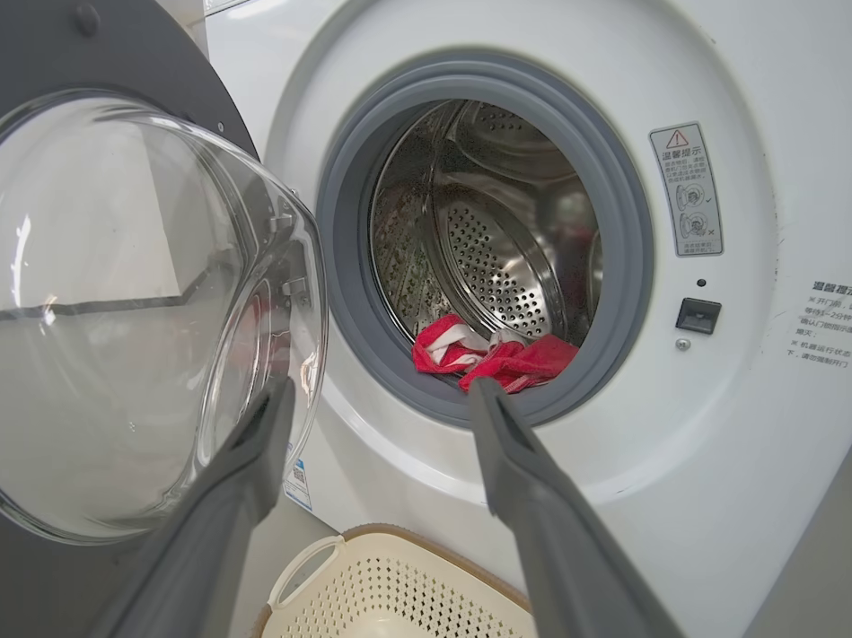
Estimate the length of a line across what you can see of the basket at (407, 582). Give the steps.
Actual size ≈ 25.6 cm
Edge pixels: (276, 582), (505, 582)
Apparent size = 505 − 276 = 229 px
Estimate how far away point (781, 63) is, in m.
0.213
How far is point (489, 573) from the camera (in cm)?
50.3
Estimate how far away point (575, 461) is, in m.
0.398
